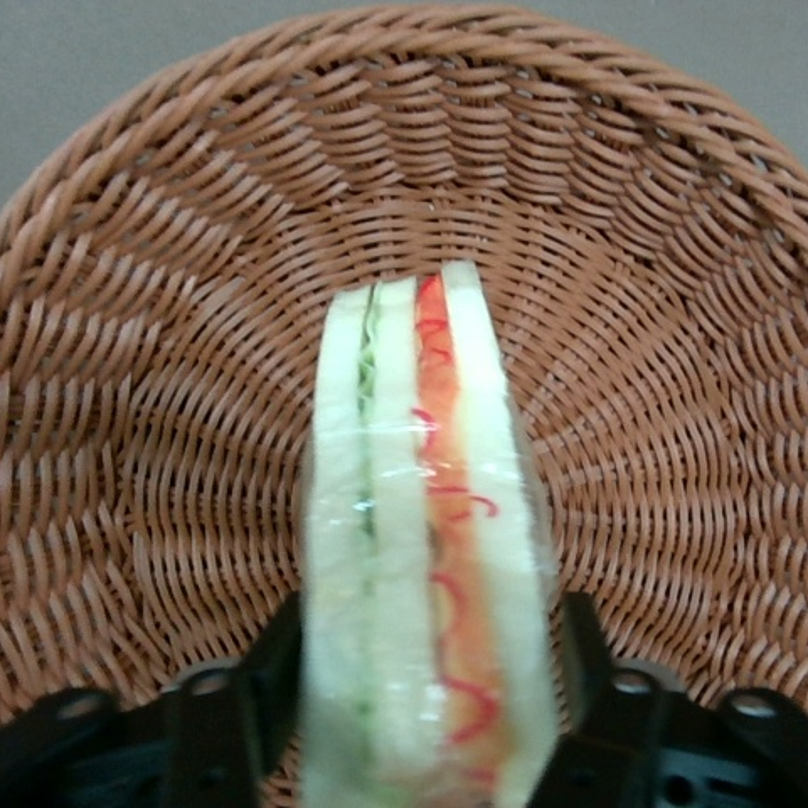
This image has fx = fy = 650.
Input: how far sideways is the basket at x=714, y=366 from the tool tip
Use a full sentence.
Output: Measured left/right from the fingertips, the basket at x=714, y=366 sits 9.0 centimeters to the right.
Input: In the camera on the hand, the basket at x=714, y=366 is how much up or down from the gripper center line? Use a full sentence.
Output: In the end effector frame, the vertical misalignment between the approach axis and the basket at x=714, y=366 is 5.7 centimeters up.
Input: Report the distance the basket at x=714, y=366 lies ahead of the fingertips along the gripper's heading. Use a full sentence.
Output: To be level with the basket at x=714, y=366, the gripper must still advance 7.4 centimeters.
